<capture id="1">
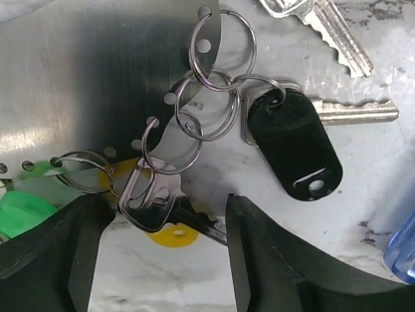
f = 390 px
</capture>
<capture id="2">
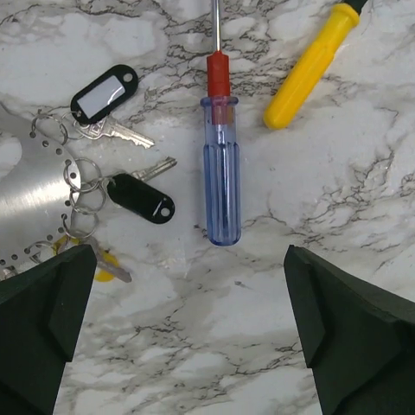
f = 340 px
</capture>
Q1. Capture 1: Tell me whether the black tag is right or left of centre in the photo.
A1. Right.

